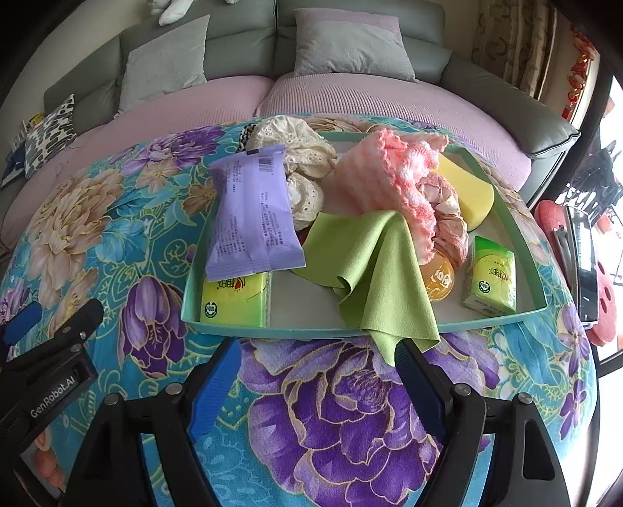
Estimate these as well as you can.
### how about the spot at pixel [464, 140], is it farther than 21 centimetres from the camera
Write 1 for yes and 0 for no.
1

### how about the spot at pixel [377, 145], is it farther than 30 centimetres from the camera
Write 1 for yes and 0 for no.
0

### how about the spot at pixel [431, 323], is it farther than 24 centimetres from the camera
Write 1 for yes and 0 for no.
0

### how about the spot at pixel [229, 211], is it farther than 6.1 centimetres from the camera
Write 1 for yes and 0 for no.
1

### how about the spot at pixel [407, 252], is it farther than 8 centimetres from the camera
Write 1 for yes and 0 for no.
1

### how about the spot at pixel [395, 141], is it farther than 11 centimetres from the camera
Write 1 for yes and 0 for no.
1

